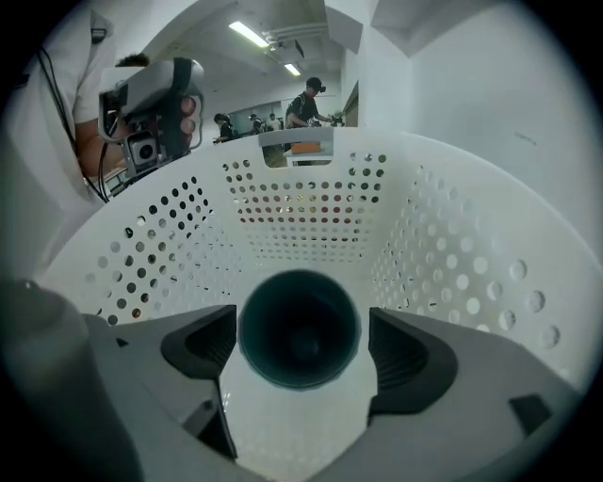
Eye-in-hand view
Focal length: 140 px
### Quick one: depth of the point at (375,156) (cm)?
Approximately 13.3 cm.

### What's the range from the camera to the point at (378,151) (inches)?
Somewhere near 5.0 in.

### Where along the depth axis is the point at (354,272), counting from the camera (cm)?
Depth: 26.0 cm.

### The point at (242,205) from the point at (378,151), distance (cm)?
~19.2 cm

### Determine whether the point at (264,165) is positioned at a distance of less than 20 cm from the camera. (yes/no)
yes

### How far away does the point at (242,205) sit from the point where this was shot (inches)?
It's 7.8 in away.

